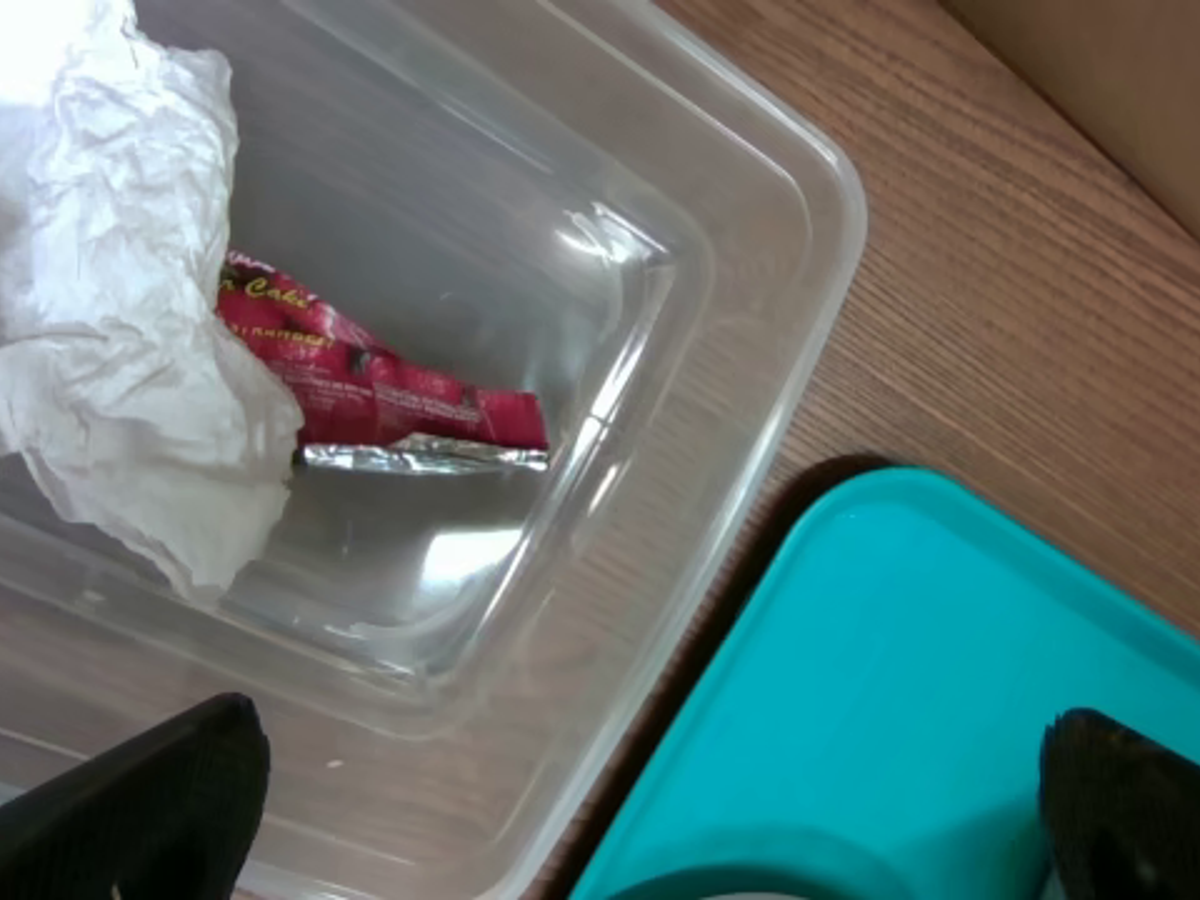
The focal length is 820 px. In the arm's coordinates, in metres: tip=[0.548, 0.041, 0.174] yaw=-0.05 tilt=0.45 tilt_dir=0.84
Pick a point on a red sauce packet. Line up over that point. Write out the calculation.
Red sauce packet: at (396, 421)
Spot straight below the gripper: (496, 498)
Error right in the image ≈ -0.030 m
Error up in the image ≈ 0.028 m
Image right, in the arm's axes = (cos(yaw), sin(yaw)) = (cos(-0.05), sin(-0.05)) = (0.999, -0.050)
Image up, in the arm's axes = (-sin(yaw), cos(yaw)) = (0.050, 0.999)
Move = error right × image right + error up × image up = -0.030 × (0.999, -0.050) + 0.028 × (0.050, 0.999) = (-0.029, 0.029) m
Target = tip + move = (0.548, 0.041) + (-0.029, 0.029) = (0.519, 0.070) m
Distance to move = √((-0.029)² + 0.029²) = 0.041 m
Lined up before the move (within 0.02 m)? 0.041 ≥ 0.02, so no
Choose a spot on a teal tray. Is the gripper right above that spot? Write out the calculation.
Teal tray: at (841, 776)
Spot straight below the gripper: (496, 498)
Error right in the image ≈ 0.128 m
Error up in the image ≈ -0.114 m
Image right, in the arm's axes = (cos(yaw), sin(yaw)) = (cos(-0.05), sin(-0.05)) = (0.999, -0.050)
Image up, in the arm's axes = (-sin(yaw), cos(yaw)) = (0.050, 0.999)
Move = error right × image right + error up × image up = 0.128 × (0.999, -0.050) + (-0.114) × (0.050, 0.999) = (0.122, -0.120) m
Target = tip + move = (0.548, 0.041) + (0.122, -0.120) = (0.670, -0.079) m
Distance to move = √(0.122² + (-0.120)²) = 0.171 m
Lined up (within 0.02 m)? 0.171 ≥ 0.02, so no
